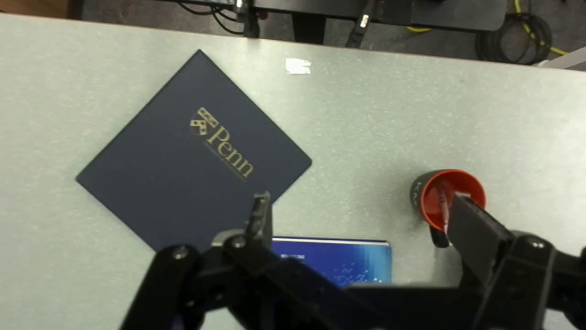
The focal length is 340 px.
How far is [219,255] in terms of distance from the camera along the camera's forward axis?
115 mm

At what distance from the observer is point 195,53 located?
551mm

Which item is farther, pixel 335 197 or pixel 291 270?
pixel 335 197

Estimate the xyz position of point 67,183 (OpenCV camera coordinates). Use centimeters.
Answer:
(-39.5, 2.9, 58.5)

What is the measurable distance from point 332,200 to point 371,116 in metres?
0.153

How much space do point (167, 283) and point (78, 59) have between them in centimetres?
62.5

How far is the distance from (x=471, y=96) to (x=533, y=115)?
0.331 feet

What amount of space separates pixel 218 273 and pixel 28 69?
673 mm

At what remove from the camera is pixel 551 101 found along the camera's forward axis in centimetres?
53.7

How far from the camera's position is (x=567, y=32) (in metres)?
1.258

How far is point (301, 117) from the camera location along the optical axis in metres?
0.563

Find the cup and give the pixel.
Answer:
(430, 196)

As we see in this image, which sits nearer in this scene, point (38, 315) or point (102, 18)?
point (38, 315)

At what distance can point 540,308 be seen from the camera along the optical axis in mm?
79

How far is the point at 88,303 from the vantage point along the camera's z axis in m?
0.590

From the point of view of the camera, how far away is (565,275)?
0.110 m

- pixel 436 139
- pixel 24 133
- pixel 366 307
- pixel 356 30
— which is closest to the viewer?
pixel 366 307

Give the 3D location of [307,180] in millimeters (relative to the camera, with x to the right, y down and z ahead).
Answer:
(22, 23, 565)
